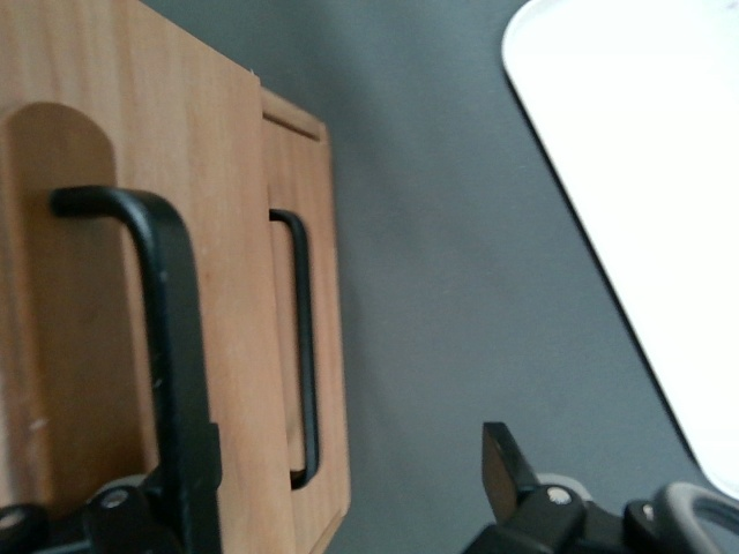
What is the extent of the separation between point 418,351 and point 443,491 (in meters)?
0.121

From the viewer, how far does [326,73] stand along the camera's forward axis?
14.36 inches

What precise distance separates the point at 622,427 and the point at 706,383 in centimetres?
6.3

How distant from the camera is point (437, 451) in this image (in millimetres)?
370

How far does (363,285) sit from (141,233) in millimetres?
274

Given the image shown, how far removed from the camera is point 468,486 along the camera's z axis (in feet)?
1.196

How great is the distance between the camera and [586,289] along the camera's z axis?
32.4 cm

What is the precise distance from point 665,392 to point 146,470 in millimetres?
330

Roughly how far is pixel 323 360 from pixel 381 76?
9.01 inches

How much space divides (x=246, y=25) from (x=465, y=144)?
218 millimetres

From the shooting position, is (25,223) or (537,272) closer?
(25,223)

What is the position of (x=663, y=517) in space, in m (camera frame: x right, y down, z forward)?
(0.057, 0.047, 0.086)

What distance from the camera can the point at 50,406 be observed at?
115 millimetres

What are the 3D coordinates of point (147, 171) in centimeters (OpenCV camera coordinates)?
(-7.6, -3.5, 14.7)

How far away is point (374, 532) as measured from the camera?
39.5 cm

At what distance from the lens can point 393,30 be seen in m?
0.346

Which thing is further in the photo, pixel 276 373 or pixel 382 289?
pixel 382 289

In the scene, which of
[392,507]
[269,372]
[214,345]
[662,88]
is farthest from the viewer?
[392,507]

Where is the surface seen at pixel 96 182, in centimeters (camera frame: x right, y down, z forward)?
(-8.2, -2.8, 13.0)

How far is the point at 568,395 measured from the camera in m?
0.334

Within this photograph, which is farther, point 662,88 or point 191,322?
point 662,88

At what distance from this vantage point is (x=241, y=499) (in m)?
0.179

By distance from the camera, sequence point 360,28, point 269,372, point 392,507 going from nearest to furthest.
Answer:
1. point 269,372
2. point 360,28
3. point 392,507
